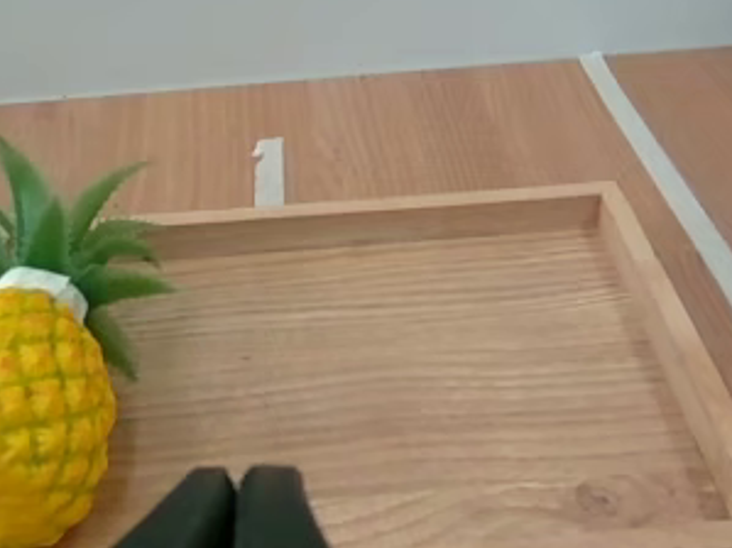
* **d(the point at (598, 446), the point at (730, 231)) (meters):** 0.134
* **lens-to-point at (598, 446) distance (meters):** 0.271
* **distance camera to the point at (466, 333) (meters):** 0.311
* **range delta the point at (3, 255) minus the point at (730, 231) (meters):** -0.082
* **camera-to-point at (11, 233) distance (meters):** 0.288
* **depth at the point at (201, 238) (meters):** 0.345
